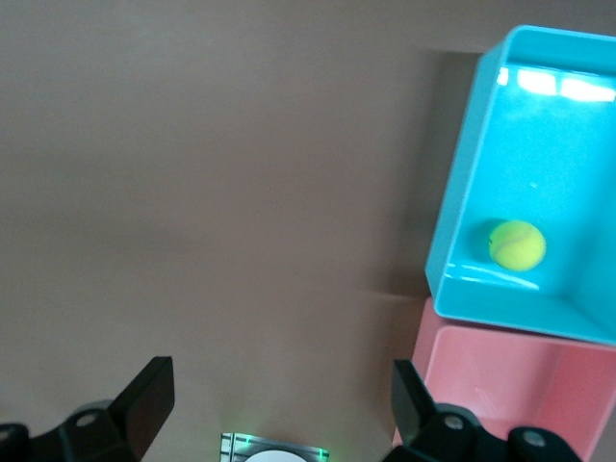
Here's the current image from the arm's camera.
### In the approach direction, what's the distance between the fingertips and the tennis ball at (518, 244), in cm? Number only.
30.2

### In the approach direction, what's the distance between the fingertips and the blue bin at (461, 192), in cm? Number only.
27.3

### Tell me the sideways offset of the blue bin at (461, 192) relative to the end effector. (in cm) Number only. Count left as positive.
-18.7

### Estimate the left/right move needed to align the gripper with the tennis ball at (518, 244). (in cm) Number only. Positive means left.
-27.5

